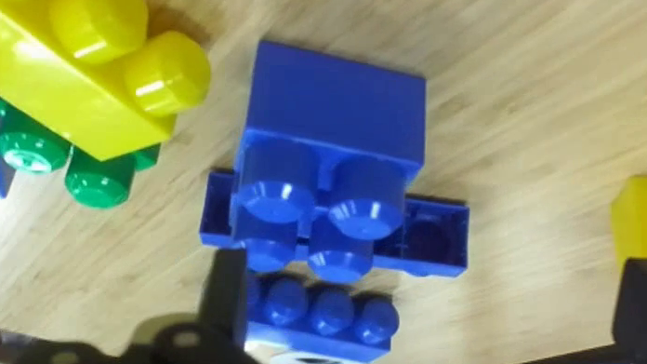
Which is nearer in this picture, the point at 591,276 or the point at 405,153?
the point at 405,153

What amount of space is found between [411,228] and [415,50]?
118mm

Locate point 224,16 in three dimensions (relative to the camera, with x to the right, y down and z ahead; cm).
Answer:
(-3.4, -5.8, 23.8)

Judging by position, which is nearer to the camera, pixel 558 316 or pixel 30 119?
pixel 30 119

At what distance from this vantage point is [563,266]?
400 mm

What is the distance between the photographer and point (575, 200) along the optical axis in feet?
1.088

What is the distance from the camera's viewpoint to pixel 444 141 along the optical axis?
29.4 cm

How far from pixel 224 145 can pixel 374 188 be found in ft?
0.339

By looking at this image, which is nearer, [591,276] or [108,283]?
[591,276]

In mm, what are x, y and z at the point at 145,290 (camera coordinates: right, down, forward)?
(-132, 81, 501)

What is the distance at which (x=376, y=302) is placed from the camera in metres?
0.460

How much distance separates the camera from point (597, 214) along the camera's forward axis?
0.343m

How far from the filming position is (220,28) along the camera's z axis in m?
0.243

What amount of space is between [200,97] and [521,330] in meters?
0.356

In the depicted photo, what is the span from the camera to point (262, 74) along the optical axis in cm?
24.0

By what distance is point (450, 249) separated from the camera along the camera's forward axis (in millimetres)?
338

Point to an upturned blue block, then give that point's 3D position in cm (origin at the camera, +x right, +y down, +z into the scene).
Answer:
[435, 241], at (5.6, 3.0, 33.9)

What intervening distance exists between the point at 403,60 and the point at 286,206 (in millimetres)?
70
